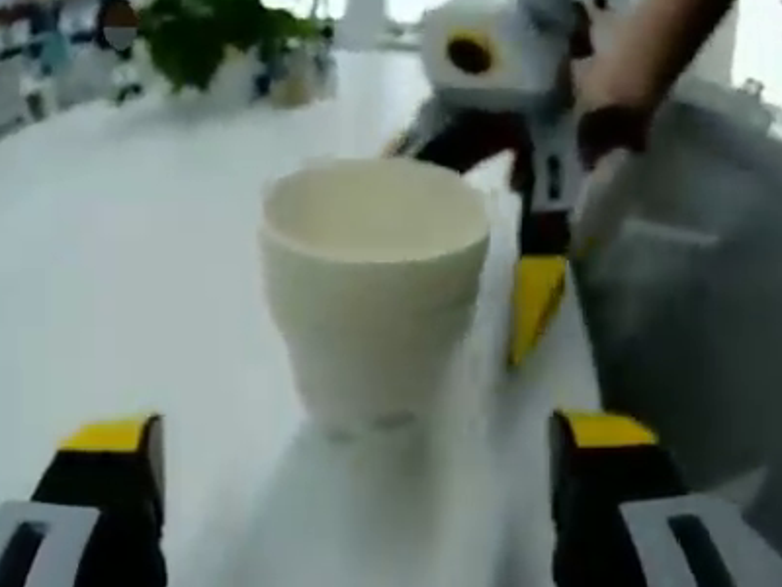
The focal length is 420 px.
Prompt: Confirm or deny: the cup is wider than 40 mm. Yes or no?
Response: yes

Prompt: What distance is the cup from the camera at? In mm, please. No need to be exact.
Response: ~114 mm

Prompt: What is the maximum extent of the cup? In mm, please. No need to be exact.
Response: ~97 mm

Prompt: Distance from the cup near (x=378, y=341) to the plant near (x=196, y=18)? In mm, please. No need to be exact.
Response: ~683 mm

